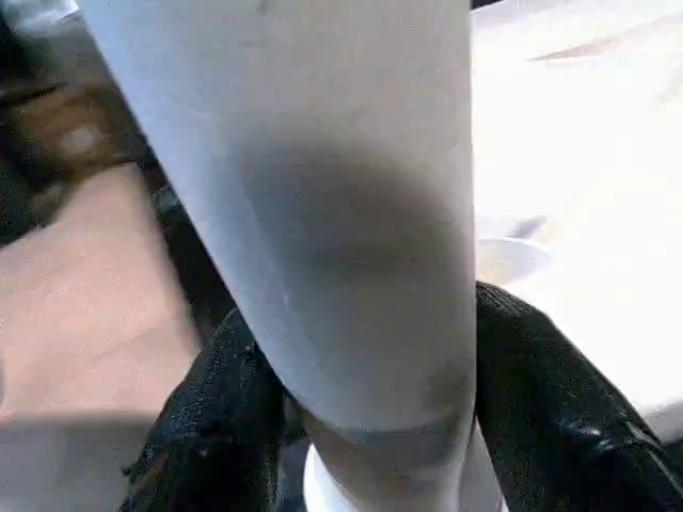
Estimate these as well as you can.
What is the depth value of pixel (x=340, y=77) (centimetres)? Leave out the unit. 4.2
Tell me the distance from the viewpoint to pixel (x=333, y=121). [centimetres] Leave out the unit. 4.4
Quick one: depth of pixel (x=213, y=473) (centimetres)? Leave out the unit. 6.4
